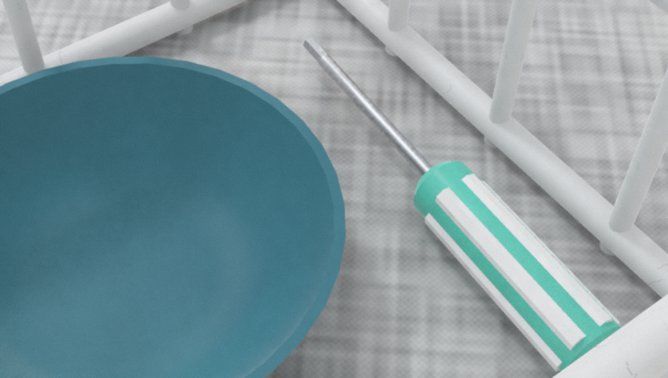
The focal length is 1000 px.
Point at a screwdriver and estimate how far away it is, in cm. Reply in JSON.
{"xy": [495, 245], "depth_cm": 26.7}
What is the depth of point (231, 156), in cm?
29.4
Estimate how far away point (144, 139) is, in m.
0.300
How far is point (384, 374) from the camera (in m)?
0.264
